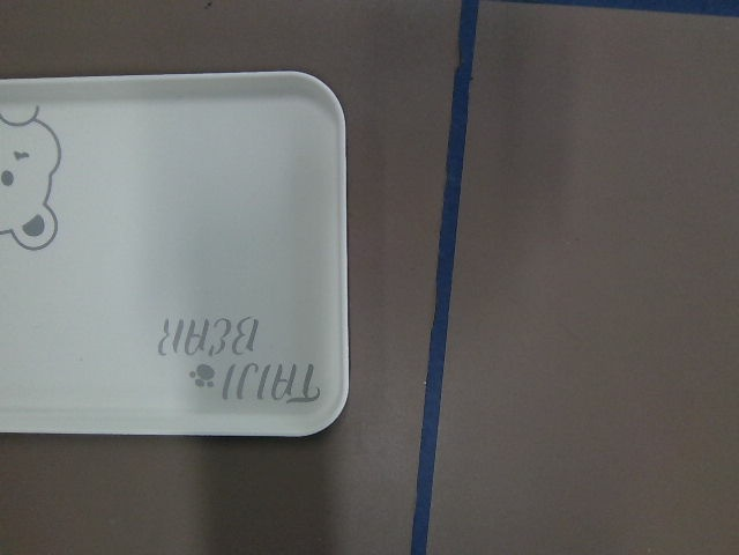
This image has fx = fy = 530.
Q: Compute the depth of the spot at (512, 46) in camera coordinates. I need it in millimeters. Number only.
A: 321
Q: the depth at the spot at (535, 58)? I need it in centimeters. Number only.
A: 32.1
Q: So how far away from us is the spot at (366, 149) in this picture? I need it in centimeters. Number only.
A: 33.0
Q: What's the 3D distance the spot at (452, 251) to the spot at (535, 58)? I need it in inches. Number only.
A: 5.0
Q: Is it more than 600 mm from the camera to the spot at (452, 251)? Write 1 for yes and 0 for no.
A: 0
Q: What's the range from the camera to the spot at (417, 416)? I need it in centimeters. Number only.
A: 34.4
